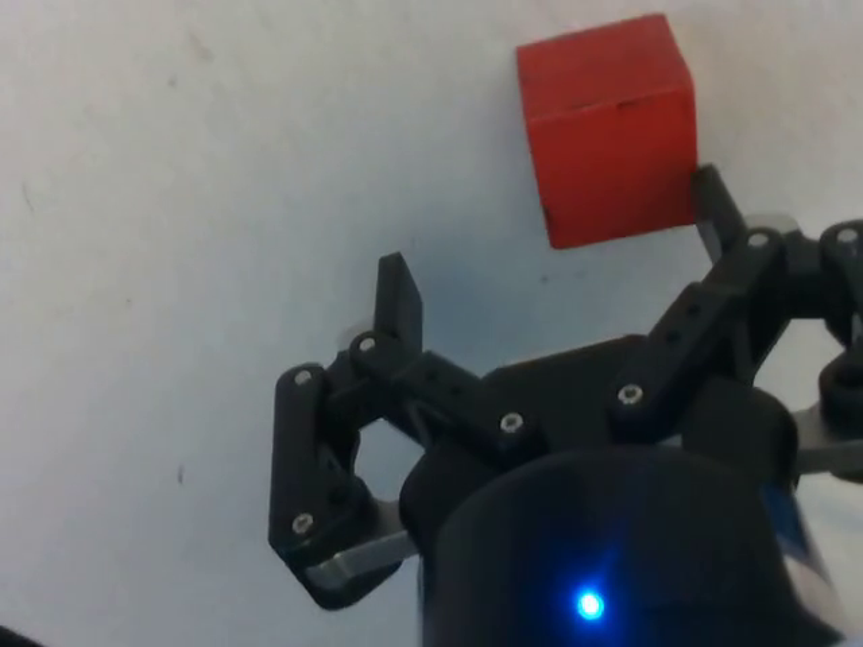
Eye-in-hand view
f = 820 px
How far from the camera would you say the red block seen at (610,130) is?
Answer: 24.0 centimeters
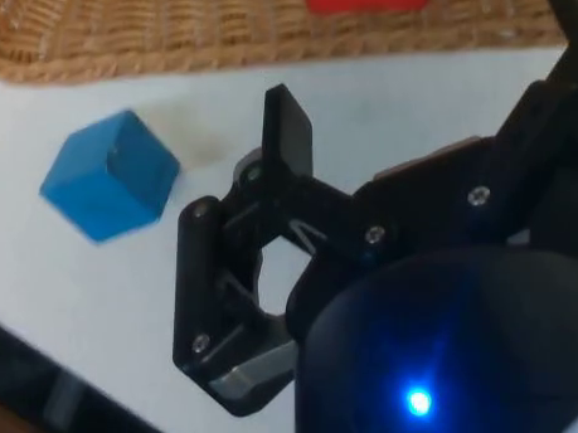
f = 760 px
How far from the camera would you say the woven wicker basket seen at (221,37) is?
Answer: 32.4 centimeters
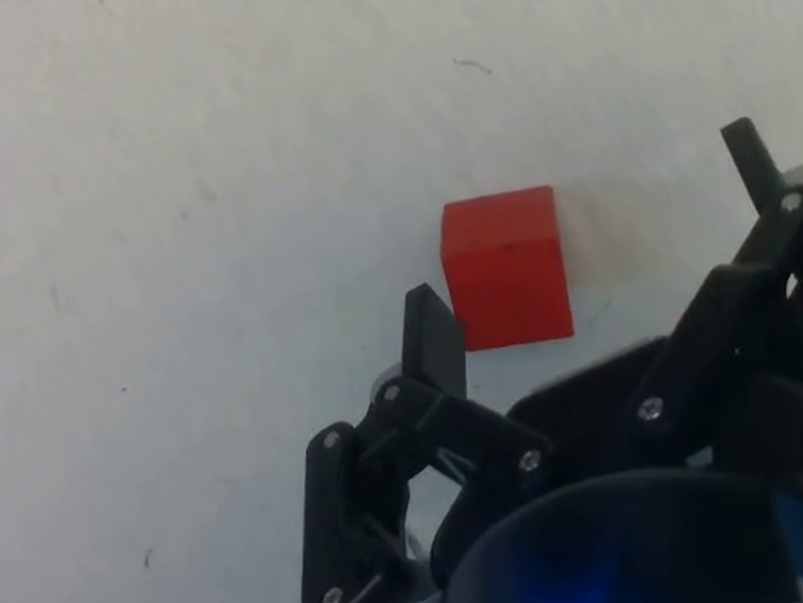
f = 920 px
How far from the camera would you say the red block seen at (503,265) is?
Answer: 37.3 centimeters
